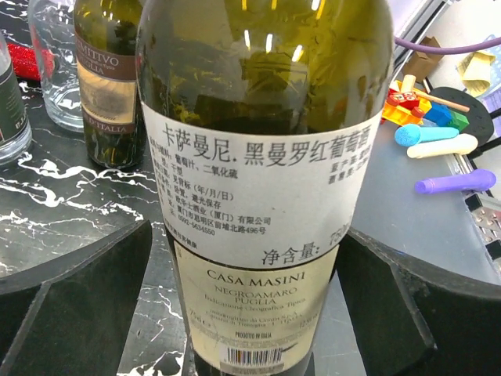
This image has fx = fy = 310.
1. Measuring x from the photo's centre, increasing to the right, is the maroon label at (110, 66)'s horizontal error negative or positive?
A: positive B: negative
B
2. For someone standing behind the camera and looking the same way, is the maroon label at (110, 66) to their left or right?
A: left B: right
A
